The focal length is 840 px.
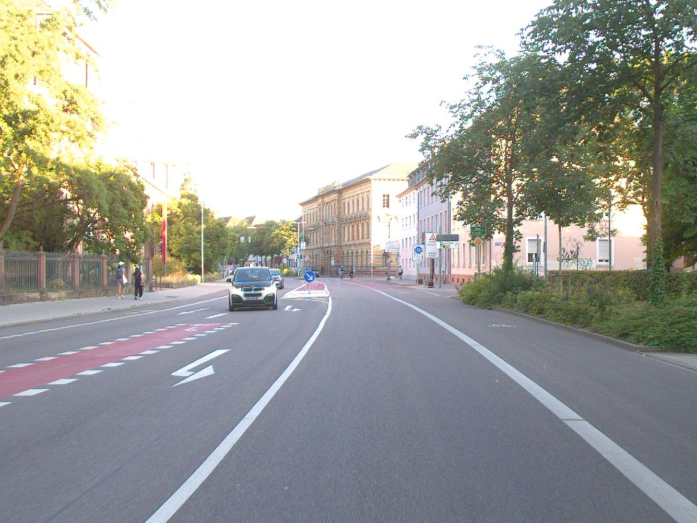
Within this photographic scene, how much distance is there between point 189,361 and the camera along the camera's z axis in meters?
14.4

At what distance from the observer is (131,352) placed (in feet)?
52.4

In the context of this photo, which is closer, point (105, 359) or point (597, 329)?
point (105, 359)

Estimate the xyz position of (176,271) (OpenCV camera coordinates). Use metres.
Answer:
(-13.86, 0.82, 69.69)

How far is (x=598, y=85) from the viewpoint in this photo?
60.6 feet

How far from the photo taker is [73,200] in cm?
4644

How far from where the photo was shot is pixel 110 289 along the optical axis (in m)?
45.4

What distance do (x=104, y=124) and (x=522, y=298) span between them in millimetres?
22955

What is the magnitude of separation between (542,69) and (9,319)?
18721 mm

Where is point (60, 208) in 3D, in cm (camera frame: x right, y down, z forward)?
(-1529, -271, 4634)

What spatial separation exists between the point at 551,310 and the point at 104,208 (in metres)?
23.8

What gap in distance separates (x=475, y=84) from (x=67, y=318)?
18550 mm

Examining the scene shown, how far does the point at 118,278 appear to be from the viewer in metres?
42.4

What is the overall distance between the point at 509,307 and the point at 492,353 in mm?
17404

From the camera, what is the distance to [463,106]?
33698 mm

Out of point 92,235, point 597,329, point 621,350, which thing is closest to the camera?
point 621,350

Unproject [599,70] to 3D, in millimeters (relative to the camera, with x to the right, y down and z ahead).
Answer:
(5508, -4000, 18165)

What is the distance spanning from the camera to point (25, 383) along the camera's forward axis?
471 inches

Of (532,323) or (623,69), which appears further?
(532,323)

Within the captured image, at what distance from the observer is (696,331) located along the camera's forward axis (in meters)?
15.9

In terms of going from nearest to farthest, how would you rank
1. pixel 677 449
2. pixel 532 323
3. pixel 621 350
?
pixel 677 449
pixel 621 350
pixel 532 323

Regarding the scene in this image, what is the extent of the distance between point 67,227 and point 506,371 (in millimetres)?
44280

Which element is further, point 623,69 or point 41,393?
point 623,69
